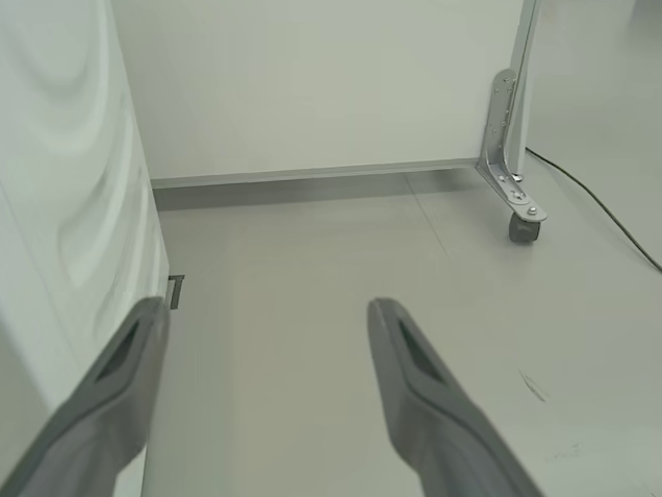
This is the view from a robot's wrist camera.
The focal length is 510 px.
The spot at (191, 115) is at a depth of 0.850 metres.
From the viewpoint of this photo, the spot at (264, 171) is 0.937 metres away.
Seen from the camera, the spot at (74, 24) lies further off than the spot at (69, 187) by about 0.066 metres.
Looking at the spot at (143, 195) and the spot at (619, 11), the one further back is the spot at (619, 11).
